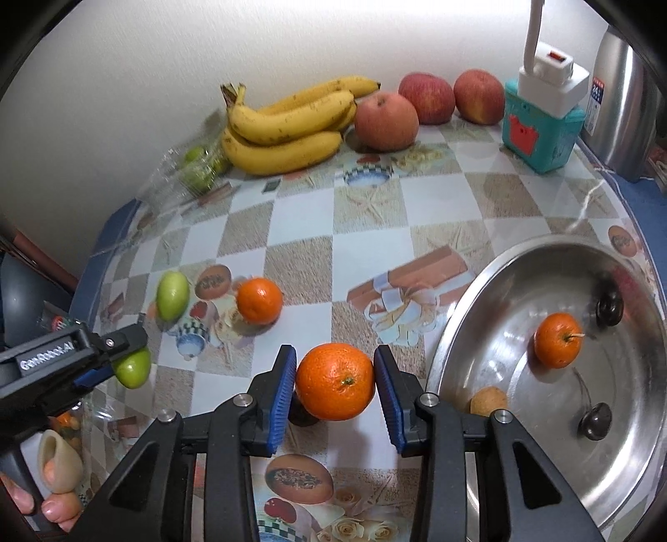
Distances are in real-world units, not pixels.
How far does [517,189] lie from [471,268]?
11.2 centimetres

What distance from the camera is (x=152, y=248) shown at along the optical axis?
1.041 ft

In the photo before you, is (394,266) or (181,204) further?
(181,204)

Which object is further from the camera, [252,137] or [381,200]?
[252,137]

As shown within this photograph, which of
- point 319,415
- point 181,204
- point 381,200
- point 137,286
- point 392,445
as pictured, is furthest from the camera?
point 181,204

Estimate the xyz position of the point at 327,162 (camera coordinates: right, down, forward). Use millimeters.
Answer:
(-5, -147, 279)

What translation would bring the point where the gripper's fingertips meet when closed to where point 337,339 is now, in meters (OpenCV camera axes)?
(0.003, 0.002, 0.054)

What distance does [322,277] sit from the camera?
0.209m

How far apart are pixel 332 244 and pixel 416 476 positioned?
0.632ft

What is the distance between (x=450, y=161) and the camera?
0.739 feet

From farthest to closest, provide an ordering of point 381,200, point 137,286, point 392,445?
point 137,286 > point 381,200 > point 392,445

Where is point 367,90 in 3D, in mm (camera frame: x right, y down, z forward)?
(44, -243, 245)

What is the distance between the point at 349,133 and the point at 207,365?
0.323m

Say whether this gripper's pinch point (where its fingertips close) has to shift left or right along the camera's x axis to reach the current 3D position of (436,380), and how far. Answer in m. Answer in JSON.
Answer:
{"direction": "right", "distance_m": 0.055}

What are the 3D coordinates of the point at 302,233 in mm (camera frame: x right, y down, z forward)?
(-28, -50, 234)

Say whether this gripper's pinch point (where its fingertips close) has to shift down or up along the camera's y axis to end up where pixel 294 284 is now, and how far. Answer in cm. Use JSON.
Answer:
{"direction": "up", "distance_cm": 3.9}

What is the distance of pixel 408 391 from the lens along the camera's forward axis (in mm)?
80

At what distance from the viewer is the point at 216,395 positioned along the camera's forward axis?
0.628 feet

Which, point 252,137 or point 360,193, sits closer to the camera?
point 360,193

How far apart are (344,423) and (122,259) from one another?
0.453 meters

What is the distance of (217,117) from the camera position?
34.3cm

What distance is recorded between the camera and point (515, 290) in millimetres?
146

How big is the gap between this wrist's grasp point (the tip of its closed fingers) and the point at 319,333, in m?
0.062

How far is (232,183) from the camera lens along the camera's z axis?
325 millimetres

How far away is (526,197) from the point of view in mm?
183

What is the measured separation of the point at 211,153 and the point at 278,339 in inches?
10.63

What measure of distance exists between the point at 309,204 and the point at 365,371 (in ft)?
0.614
